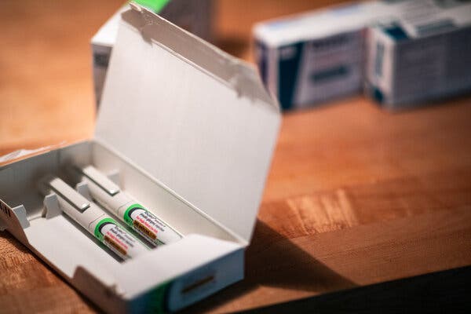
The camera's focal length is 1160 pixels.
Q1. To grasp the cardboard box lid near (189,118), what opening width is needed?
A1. 10.5 cm

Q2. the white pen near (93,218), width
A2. 1.8 cm

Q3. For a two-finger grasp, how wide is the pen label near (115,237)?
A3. 1.6 cm

